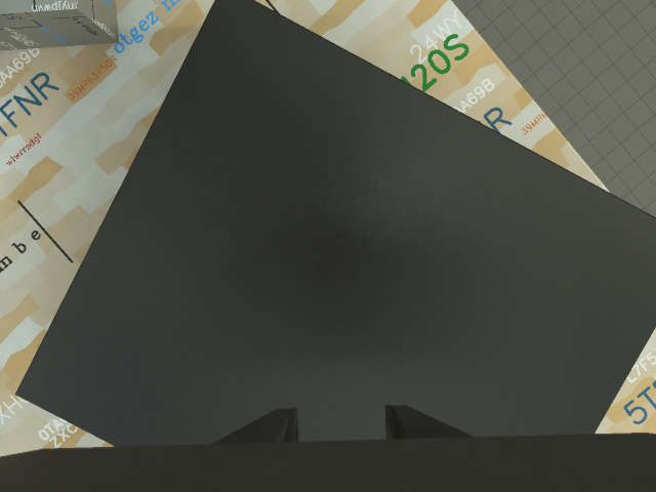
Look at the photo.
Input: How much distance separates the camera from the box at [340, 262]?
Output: 26.7 cm
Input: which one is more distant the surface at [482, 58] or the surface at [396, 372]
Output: the surface at [482, 58]
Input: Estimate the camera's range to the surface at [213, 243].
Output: 26.7 cm
